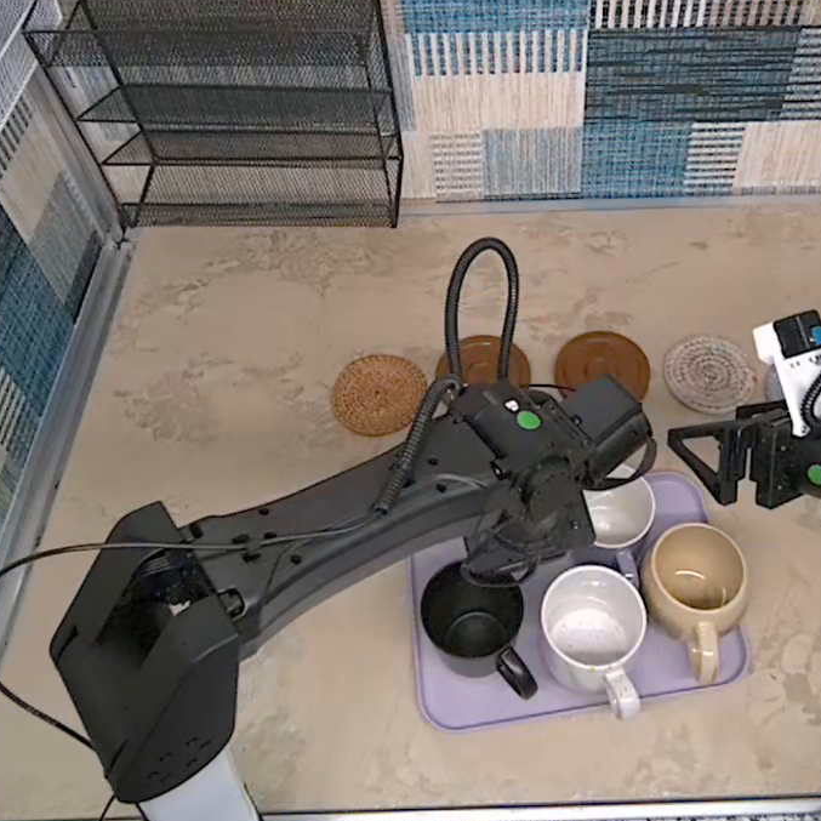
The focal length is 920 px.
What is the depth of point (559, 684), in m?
0.820
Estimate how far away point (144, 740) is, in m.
0.433
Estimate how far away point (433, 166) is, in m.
1.221
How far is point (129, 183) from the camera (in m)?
1.214
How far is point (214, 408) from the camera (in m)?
1.055
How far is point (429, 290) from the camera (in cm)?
112.7
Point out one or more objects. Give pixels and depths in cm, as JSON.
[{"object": "beige mug", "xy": [695, 574], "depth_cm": 89.3}, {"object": "white mug", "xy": [593, 619], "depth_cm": 86.6}, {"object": "black wire mesh shelf", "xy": [200, 83], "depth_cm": 111.1}]
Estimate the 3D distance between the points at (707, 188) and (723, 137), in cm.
9.0
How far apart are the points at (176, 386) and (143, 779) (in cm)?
64.6
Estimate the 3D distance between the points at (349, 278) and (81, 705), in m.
0.734
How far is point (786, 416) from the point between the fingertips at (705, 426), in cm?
10.2
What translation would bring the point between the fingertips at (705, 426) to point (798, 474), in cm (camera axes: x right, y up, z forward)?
5.2, -2.3, -9.6
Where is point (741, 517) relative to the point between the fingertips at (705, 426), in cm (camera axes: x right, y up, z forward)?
6.6, -11.4, 14.3
